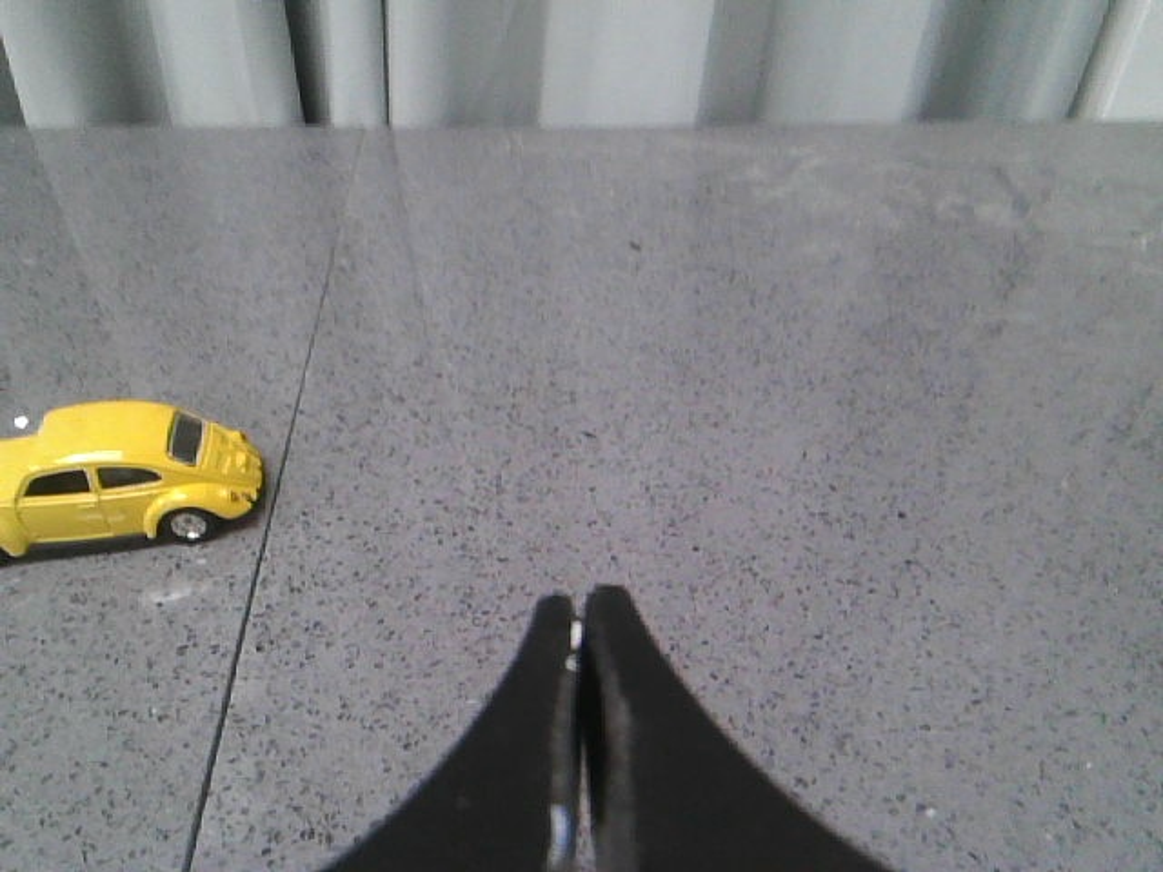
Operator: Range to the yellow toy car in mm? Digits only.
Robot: 296
